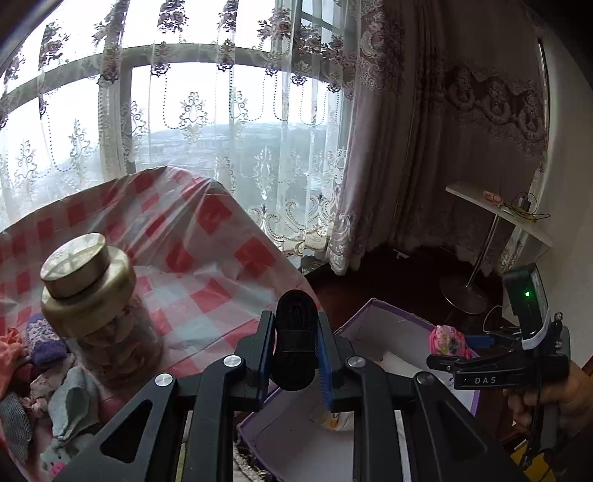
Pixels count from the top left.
Could you tell me how far apart the checked tablecloth at pixel (222, 267) and the spot at pixel (419, 263) really are?
=> 1672 mm
I'd like the distance from the camera to the spot at pixel (309, 80).
=> 848 mm
So which is further, the spot at pixel (476, 338) or the checked tablecloth at pixel (222, 267)?
=> The checked tablecloth at pixel (222, 267)
The spot at pixel (259, 255) is how far from the camera?
=> 374 mm
What's the distance between the spot at pixel (303, 243) and the spot at pixel (416, 145)?
=> 997 mm
